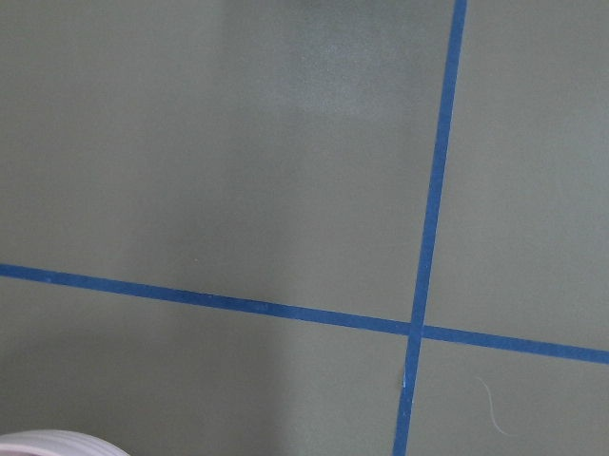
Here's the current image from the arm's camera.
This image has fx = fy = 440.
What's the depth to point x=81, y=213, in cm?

34.9 cm

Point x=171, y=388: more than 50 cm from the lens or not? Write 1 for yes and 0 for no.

0

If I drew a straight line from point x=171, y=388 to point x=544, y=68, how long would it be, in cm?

39.0 cm

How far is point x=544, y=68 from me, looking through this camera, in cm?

35.5 cm

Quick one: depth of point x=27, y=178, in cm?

35.0 cm

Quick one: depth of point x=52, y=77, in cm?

35.5 cm

